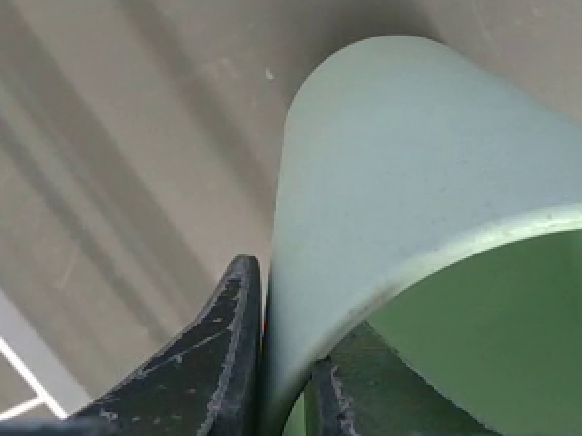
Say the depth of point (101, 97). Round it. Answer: About 24 cm.
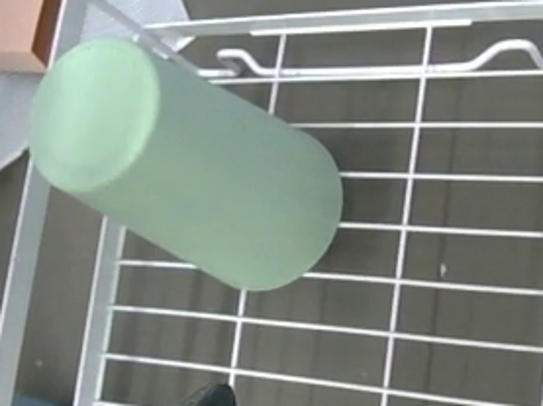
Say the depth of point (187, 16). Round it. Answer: About 53 cm.
